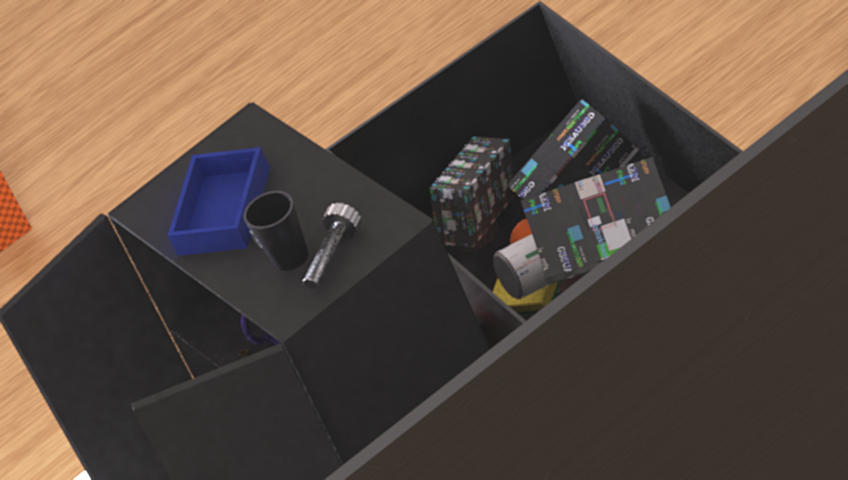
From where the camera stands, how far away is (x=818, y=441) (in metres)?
4.554

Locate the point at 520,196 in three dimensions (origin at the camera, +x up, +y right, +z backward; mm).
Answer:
(63, 139, -5028)

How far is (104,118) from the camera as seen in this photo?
7116 millimetres

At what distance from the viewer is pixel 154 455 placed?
497.2cm

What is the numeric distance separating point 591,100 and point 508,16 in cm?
170.6

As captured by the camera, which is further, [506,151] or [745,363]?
[506,151]

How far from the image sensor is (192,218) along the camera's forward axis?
4696 mm

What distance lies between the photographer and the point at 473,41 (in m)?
6.917

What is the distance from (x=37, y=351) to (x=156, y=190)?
27.2 centimetres

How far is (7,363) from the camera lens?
666.9cm

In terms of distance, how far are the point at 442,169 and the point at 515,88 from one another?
16.4 centimetres

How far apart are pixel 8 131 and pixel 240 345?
245.2 cm

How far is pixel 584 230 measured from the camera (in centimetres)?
486.8

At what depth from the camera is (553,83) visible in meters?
5.275

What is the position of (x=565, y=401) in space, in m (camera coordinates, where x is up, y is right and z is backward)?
(-0.196, 0.172, -4.243)

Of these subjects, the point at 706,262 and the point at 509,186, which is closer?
the point at 706,262

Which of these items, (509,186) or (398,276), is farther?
(509,186)
